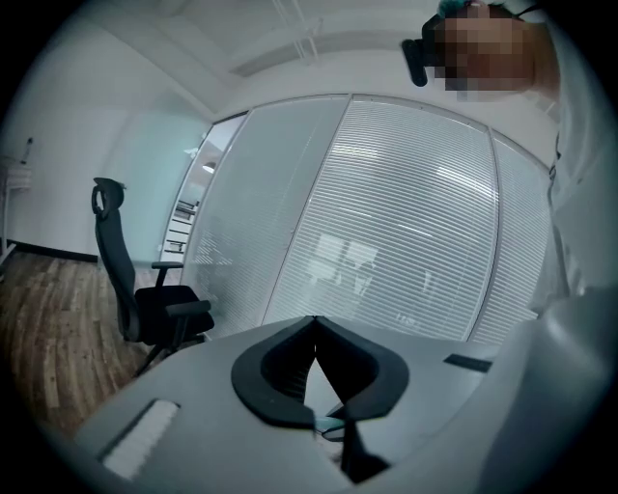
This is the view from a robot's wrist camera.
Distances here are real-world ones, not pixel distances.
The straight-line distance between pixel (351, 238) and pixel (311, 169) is 52 cm.
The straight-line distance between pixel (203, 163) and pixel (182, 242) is 138 cm.
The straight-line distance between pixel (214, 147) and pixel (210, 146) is 7 cm.
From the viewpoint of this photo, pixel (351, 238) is 72 cm away.
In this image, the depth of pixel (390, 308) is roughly 60 cm.
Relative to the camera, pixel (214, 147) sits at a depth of 180 cm.
